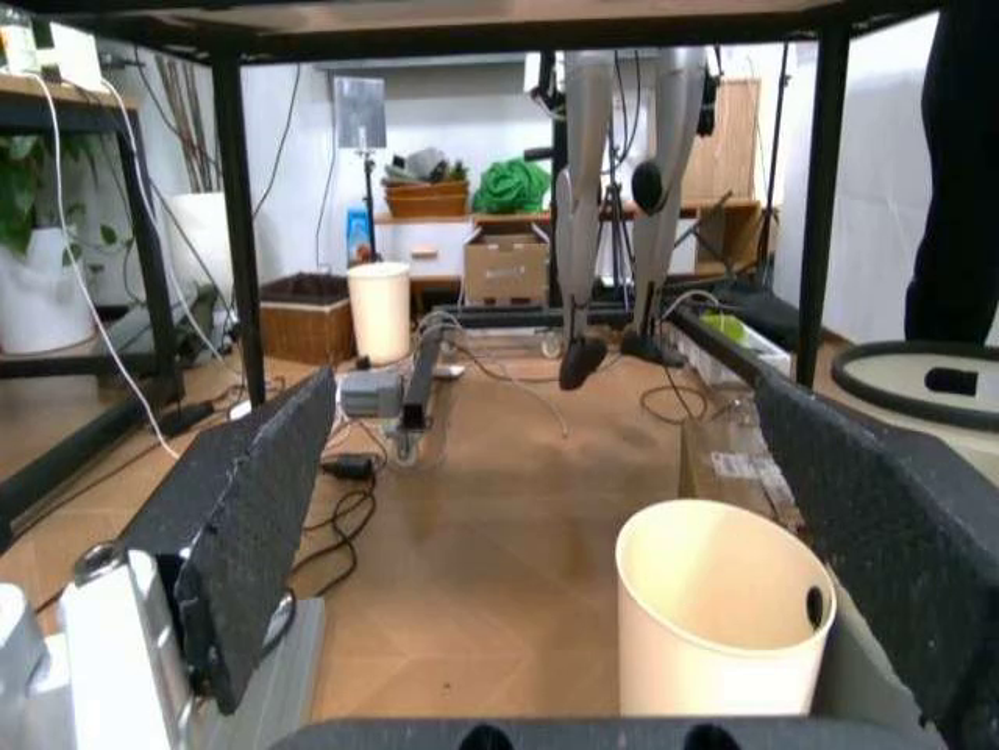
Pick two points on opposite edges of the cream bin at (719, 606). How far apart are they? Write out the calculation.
Real size ≈ 22.2 cm
Edges: (619, 608), (836, 605)
Apparent size = sqrt((836 - 619)^2 + (608 - 605)^2) = 217 px
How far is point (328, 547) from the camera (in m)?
1.071
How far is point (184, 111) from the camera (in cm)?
233.4
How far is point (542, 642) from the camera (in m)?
0.852
